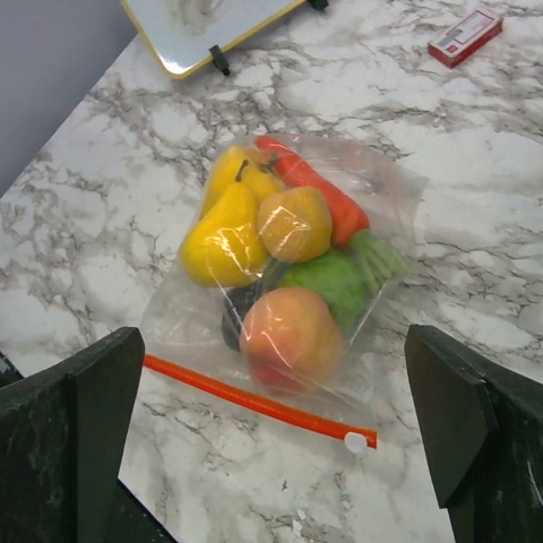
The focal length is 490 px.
Q1. Is the red chili located at <299, 175> further left than the gripper is? Answer in JSON.
A1. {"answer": false}

Q2. Is the bag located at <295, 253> less than 140 mm from the gripper's fingertips? Answer in JSON.
A2. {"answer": false}

Q3. Give the distance from the end effector fingertips to the yellow pear located at <225, 257>. [mm] Answer in JSON.
A3. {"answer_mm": 243}

Q4. How deep is the red chili located at <299, 175> relative to the fingertips, in the gripper's pointing direction? [mm] Answer in JSON.
A4. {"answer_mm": 258}

